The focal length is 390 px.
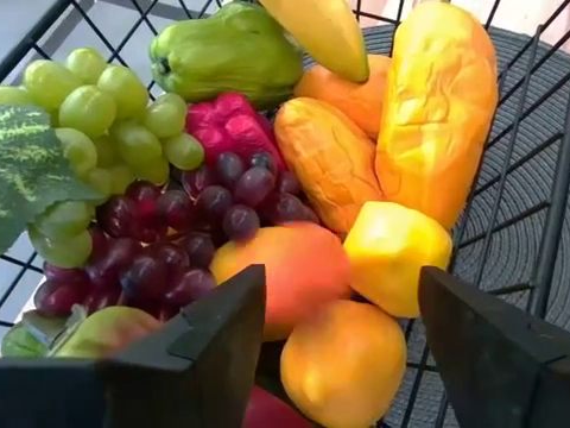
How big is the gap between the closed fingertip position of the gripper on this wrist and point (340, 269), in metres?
0.062

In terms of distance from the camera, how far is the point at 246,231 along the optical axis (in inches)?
7.04

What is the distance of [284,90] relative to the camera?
9.75 inches

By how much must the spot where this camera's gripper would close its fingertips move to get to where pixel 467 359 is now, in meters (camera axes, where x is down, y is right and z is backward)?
(0.010, 0.019, 0.031)

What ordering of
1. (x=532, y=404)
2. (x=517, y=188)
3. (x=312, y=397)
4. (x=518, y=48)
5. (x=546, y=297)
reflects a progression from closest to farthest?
1. (x=532, y=404)
2. (x=546, y=297)
3. (x=312, y=397)
4. (x=517, y=188)
5. (x=518, y=48)

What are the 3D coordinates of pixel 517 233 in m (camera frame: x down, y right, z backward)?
(0.012, 0.149, -0.234)

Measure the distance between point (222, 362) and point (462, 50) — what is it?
17.4cm

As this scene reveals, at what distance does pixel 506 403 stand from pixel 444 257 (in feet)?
0.320

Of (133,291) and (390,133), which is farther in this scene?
(390,133)

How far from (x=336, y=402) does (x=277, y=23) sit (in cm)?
21.2

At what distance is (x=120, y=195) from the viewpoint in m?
0.177

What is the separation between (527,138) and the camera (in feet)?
0.850

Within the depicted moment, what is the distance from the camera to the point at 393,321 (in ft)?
0.539

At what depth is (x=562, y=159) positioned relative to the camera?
0.120 metres

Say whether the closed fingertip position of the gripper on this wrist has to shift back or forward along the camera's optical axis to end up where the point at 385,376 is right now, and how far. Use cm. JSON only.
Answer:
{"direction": "forward", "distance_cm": 4.3}

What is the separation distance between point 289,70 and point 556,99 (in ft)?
0.659

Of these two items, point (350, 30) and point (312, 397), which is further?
point (350, 30)

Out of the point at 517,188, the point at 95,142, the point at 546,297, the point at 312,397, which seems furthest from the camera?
the point at 517,188

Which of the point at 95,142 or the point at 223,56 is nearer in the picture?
the point at 95,142

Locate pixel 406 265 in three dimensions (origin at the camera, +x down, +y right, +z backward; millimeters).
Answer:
(21, 49, -151)

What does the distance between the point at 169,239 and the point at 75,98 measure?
6.7 cm

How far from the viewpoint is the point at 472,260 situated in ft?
0.756

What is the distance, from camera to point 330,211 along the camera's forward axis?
0.211 metres

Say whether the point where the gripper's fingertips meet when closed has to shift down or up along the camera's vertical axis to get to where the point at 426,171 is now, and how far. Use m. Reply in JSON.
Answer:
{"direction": "up", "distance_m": 0.039}

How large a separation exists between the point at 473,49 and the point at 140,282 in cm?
17.8

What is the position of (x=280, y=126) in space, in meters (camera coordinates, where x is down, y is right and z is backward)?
(-0.051, -0.002, -0.226)

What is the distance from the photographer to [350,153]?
0.208 metres
